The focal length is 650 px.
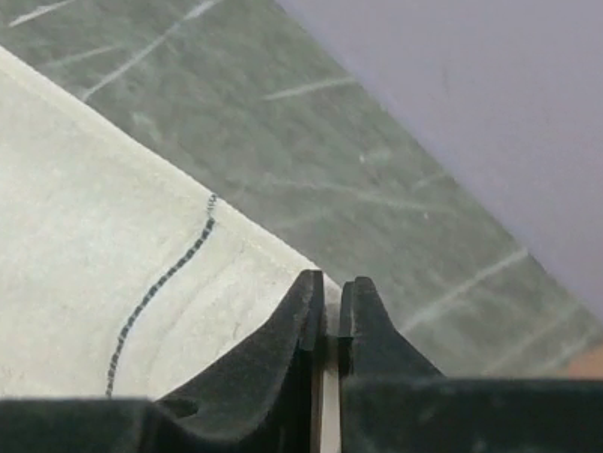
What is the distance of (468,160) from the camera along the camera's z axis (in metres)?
0.39

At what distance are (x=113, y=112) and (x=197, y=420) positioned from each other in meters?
0.28

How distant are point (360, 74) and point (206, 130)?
11.0 centimetres

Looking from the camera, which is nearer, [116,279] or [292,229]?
[116,279]

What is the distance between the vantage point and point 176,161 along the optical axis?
12.94 inches

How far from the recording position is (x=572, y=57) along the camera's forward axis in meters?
0.31

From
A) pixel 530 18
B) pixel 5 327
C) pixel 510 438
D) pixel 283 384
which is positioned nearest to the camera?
pixel 510 438

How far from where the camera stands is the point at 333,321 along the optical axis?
0.11m

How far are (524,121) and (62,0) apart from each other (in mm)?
253

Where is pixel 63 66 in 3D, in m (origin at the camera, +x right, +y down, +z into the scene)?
(-0.116, -0.079, 0.331)

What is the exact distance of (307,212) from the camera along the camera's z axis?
34.4 cm

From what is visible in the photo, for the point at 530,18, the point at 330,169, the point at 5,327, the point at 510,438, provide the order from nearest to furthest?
the point at 510,438, the point at 5,327, the point at 530,18, the point at 330,169

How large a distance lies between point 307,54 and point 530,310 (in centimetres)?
20.1

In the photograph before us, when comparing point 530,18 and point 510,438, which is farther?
point 530,18

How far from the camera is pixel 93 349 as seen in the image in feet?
0.88

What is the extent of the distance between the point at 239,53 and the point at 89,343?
18.7 centimetres

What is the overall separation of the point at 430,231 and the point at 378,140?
6.3 cm

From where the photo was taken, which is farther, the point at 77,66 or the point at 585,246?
the point at 585,246

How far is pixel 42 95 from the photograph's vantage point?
31.3 centimetres

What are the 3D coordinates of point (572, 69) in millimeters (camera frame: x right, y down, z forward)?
(135, -78, 311)

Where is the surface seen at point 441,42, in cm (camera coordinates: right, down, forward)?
(7.8, -10.1, 35.3)

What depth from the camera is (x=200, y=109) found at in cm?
34.9

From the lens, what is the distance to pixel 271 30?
1.287ft
